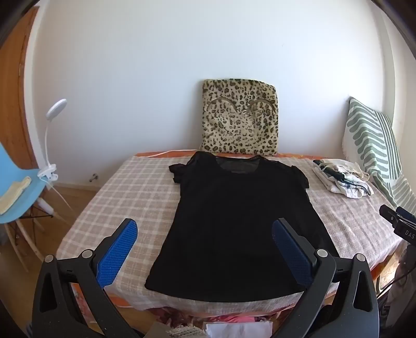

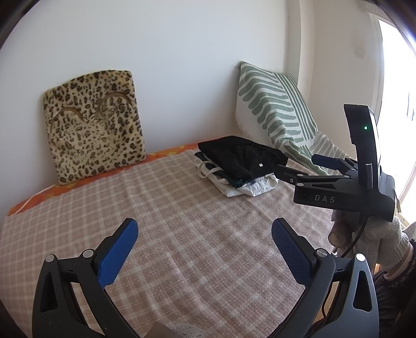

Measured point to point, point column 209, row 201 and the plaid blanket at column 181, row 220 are 9 cm apart.
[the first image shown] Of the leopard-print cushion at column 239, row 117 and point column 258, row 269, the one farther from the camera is the leopard-print cushion at column 239, row 117.
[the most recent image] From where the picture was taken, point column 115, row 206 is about 35 cm away.
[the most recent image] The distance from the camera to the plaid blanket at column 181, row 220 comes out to 33 cm.
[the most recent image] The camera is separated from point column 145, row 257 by 25 cm.
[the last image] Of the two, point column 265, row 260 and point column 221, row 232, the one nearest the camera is point column 265, row 260.
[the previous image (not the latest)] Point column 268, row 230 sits 32 cm from the camera.
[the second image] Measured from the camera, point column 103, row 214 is 32 cm away.
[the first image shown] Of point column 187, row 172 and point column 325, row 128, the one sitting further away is point column 325, row 128.
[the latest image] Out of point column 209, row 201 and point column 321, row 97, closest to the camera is point column 209, row 201.
